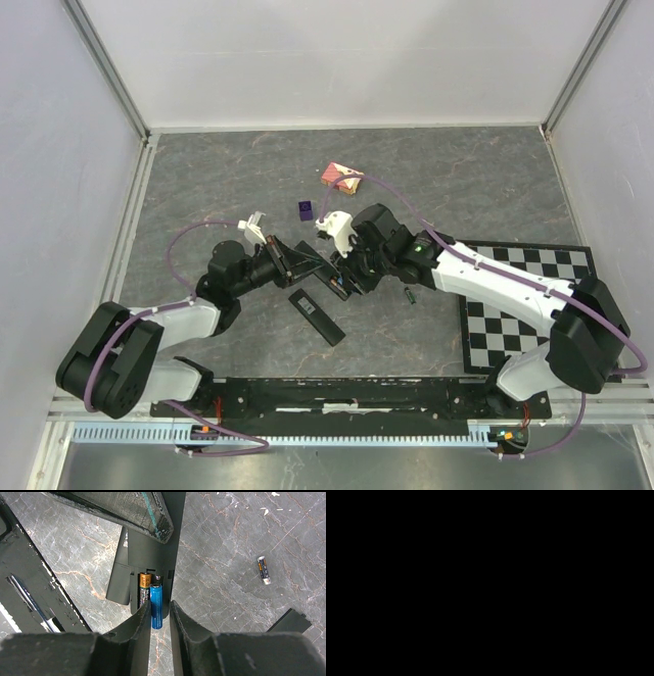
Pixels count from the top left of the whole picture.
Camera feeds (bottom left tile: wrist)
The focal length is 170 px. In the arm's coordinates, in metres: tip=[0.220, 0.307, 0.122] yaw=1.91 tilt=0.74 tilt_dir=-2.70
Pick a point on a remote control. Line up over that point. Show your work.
Remote control: pixel (153, 553)
Where the gripper would land: (160, 603)
Offset right in the image ~ -0.002 m
Offset up in the image ~ 0.043 m
Image right, in the arm's axes = (cos(yaw), sin(yaw)) = (cos(1.91), sin(1.91)) = (-0.333, 0.943)
Image up, in the arm's axes = (-sin(yaw), cos(yaw)) = (-0.943, -0.333)
Move = offset right * image right + offset up * image up = -0.002 * (-0.333, 0.943) + 0.043 * (-0.943, -0.333) = (-0.040, -0.016) m
New position = tip + move = (0.220, 0.307) + (-0.040, -0.016) = (0.180, 0.291) m
Distance to move = sqrt((-0.040)**2 + (-0.016)**2) = 0.043 m
Lined up already (within 0.02 m)? 0.043 >= 0.02, so no
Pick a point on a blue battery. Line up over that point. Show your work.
Blue battery: pixel (156, 601)
Where the gripper would land: (160, 603)
Offset right in the image ~ -0.001 m
Offset up in the image ~ 0.005 m
Image right, in the arm's axes = (cos(yaw), sin(yaw)) = (cos(1.91), sin(1.91)) = (-0.333, 0.943)
Image up, in the arm's axes = (-sin(yaw), cos(yaw)) = (-0.943, -0.333)
Move = offset right * image right + offset up * image up = -0.001 * (-0.333, 0.943) + 0.005 * (-0.943, -0.333) = (-0.004, -0.003) m
New position = tip + move = (0.220, 0.307) + (-0.004, -0.003) = (0.216, 0.304) m
Distance to move = sqrt((-0.004)**2 + (-0.003)**2) = 0.005 m
Lined up already (within 0.02 m)? 0.005 < 0.02, so yes
